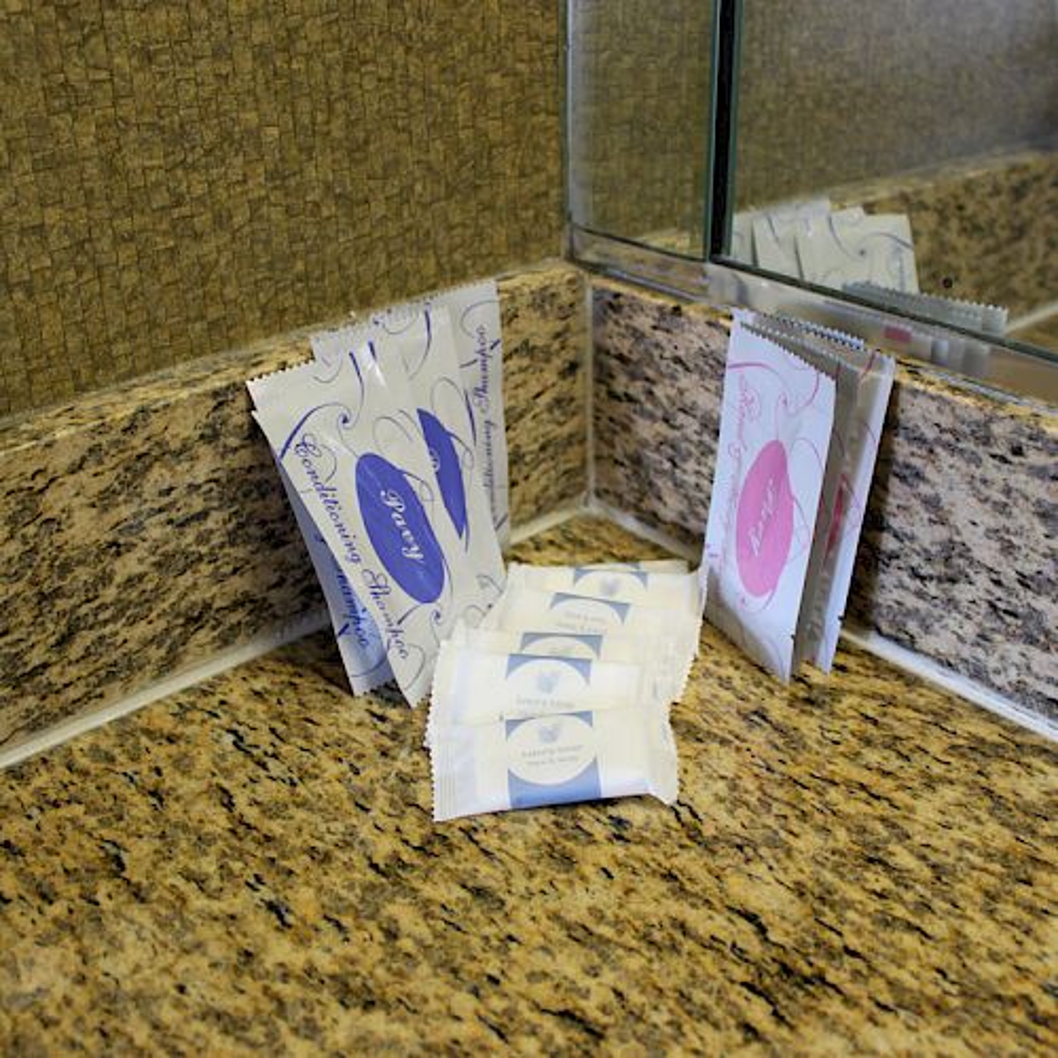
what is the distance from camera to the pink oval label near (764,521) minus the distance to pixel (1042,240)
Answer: About -15.1 cm
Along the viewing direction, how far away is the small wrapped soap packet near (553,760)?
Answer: About 52.7 cm
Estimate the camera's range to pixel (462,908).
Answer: About 49.3 cm
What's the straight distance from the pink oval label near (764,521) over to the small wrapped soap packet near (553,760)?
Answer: About 10.0 cm
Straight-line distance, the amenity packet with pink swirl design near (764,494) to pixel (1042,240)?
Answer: About 21.9 cm
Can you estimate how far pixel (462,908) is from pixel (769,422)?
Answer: About 17.1 cm
